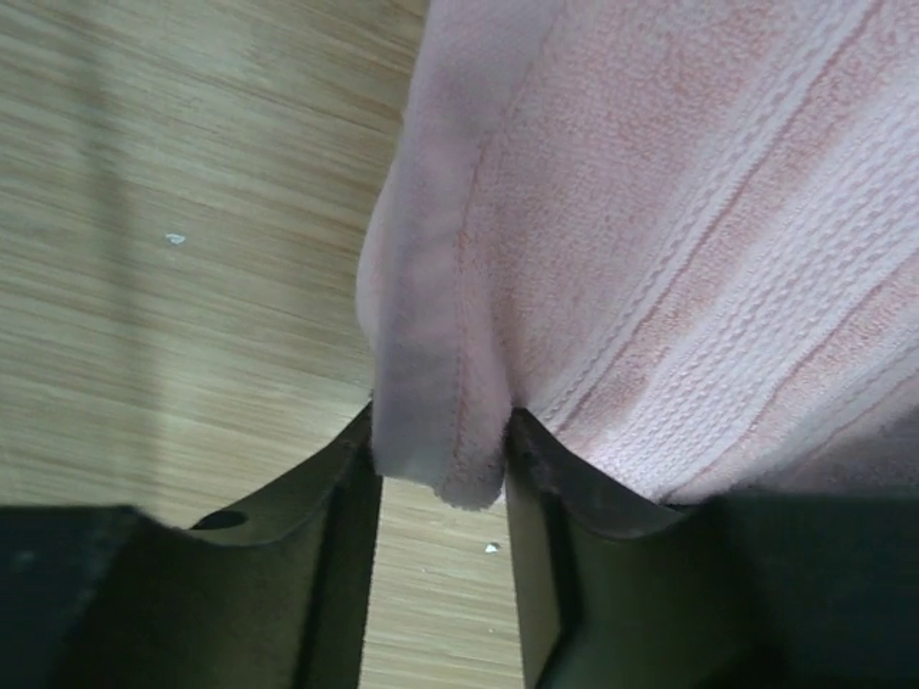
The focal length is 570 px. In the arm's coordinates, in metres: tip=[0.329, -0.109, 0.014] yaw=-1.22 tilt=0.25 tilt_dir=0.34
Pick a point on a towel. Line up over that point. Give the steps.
Towel: at (675, 244)
Where the gripper would land: (448, 416)
Offset right in the picture ≈ 0.047 m
Offset up in the picture ≈ 0.052 m
Picture right, in the arm's axes = (cos(yaw), sin(yaw)) = (cos(-1.22), sin(-1.22)) = (0.344, -0.939)
Picture up, in the arm's axes = (-sin(yaw), cos(yaw)) = (0.939, 0.344)
Move = offset right * picture right + offset up * picture up = 0.047 * (0.344, -0.939) + 0.052 * (0.939, 0.344) = (0.065, -0.026) m
Target = tip + move = (0.329, -0.109) + (0.065, -0.026) = (0.394, -0.135) m
Distance to move = sqrt(0.065^2 + (-0.026)^2) = 0.070 m
Lined up before moving (within 0.02 m)? 0.070 >= 0.02, so no
